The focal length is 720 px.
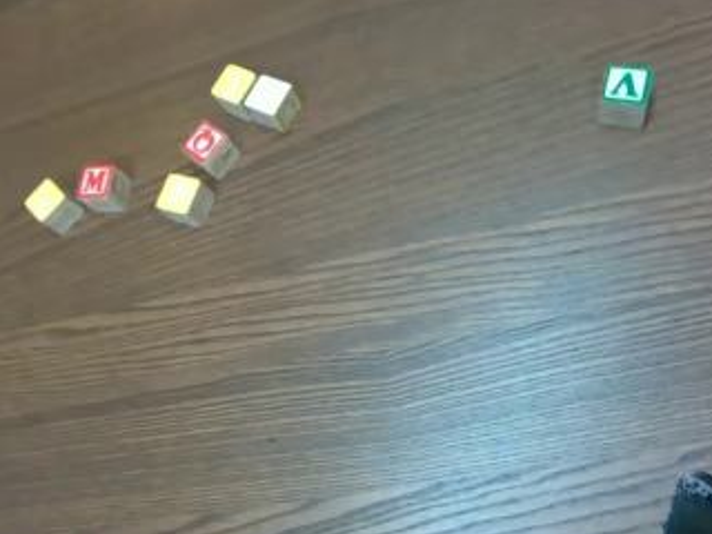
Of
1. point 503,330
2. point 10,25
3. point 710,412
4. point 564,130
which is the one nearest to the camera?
point 710,412

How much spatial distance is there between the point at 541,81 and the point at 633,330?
193mm

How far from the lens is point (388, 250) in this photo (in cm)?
52.2

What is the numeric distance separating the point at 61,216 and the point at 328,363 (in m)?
0.265

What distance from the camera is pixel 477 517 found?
44.8cm

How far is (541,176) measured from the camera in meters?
0.509

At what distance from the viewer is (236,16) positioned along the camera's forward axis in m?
0.635

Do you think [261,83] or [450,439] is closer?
[450,439]

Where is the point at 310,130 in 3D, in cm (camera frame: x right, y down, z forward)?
(-3.7, -10.9, 57.4)

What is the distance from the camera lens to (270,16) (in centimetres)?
62.5

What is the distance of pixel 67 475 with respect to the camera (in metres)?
0.531

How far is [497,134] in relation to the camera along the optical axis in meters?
0.529

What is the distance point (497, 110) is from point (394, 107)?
0.078 meters

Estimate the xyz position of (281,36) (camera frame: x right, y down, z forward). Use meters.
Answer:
(-0.065, -0.198, 0.613)

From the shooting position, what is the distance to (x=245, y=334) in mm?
530

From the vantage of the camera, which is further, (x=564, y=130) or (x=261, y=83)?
(x=261, y=83)

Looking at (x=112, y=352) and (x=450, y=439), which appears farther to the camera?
(x=112, y=352)

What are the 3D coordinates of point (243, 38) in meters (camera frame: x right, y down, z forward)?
(-0.099, -0.201, 0.625)

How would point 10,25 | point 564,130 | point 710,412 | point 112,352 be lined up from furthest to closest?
point 10,25, point 112,352, point 564,130, point 710,412

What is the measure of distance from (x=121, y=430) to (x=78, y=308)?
0.112 metres

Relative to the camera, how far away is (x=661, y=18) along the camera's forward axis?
0.525 meters

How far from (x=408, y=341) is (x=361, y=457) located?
0.083 meters

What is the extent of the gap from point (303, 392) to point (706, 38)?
1.223 ft
